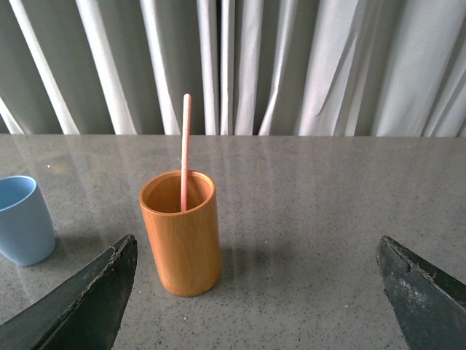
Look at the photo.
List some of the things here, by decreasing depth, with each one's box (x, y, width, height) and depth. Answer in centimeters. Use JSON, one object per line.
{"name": "white curtain", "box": [0, 0, 466, 137], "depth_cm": 61.5}
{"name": "light blue cup", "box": [0, 176, 55, 89], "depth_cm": 36.1}
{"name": "orange cup", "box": [139, 171, 82, 126], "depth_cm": 29.7}

